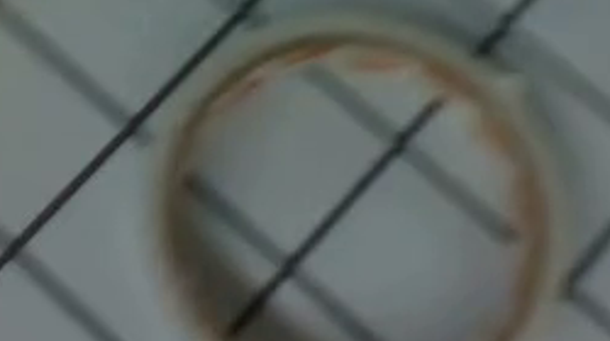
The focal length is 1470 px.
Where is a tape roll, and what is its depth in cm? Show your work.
Pixel: (364, 42)
Endpoints: (170, 132), (546, 313)
Apparent size = √((546 − 170)² + (313 − 132)²) = 417 px
True size ≈ 9.6 cm
Distance from the camera = focal length × true size ÷ apparent size = 1470 × 9.6 ÷ 417 = 33.8 cm
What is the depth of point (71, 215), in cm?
35.7
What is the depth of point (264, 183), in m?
0.35
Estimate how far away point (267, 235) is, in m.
0.35
